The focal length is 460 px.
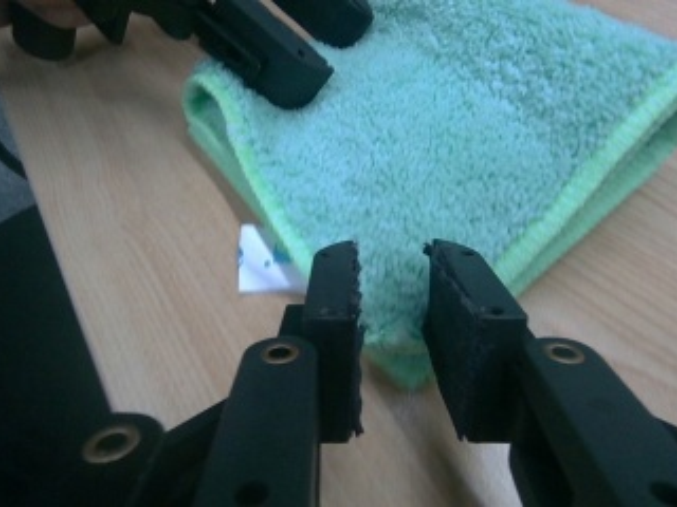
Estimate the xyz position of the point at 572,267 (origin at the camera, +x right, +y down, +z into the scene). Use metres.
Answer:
(0.064, 0.004, 0.122)

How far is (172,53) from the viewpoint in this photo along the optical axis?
214mm

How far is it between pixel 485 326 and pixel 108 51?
231 millimetres

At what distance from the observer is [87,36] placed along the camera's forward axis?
235mm

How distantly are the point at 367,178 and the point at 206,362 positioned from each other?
6.4cm

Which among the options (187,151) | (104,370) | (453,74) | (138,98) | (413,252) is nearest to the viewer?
(413,252)

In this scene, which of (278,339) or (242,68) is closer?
(278,339)

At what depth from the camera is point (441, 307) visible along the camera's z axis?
83mm

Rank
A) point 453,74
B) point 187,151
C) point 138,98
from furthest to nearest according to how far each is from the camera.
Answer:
point 138,98
point 187,151
point 453,74

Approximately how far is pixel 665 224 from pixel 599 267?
0.99 inches

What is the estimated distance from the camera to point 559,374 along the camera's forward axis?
0.060 m

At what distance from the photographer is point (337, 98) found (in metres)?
0.156

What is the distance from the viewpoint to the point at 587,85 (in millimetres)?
120

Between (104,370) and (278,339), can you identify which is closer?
(278,339)

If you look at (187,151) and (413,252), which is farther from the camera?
(187,151)

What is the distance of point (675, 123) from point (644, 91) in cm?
2.0

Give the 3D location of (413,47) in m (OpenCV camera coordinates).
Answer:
(0.027, -0.074, 0.163)

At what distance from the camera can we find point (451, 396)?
0.255 ft

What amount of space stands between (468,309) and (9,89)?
0.784 feet

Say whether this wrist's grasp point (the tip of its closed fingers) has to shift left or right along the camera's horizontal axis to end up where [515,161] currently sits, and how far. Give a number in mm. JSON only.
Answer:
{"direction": "right", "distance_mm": 28}

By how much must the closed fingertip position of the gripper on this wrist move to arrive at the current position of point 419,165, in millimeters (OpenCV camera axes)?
(8, -29, 5)

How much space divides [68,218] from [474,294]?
145mm

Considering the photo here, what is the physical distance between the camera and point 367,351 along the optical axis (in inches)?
3.81

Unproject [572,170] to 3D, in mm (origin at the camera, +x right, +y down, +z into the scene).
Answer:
(51, -18, 98)

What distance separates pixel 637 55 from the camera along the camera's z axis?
0.371ft

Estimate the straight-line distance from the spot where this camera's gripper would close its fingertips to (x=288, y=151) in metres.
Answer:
0.057

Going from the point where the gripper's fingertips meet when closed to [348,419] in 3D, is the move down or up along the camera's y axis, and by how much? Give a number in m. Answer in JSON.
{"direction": "down", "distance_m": 0.021}
